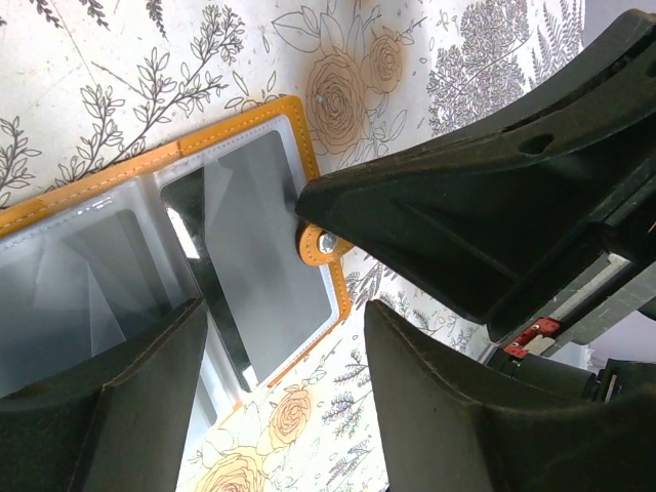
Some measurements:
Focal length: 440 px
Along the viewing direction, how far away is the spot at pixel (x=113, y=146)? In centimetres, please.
12.3 centimetres, roughly.
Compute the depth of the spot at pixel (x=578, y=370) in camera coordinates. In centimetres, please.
Roughly 36.1 centimetres.
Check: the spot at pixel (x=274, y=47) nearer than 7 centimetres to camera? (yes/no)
No
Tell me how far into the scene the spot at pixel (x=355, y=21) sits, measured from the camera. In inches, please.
Maybe 7.6 inches.
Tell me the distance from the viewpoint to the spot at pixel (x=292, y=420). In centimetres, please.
Roughly 20.0 centimetres.
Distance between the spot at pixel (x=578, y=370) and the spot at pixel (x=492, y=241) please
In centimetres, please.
The distance is about 27.0 centimetres.
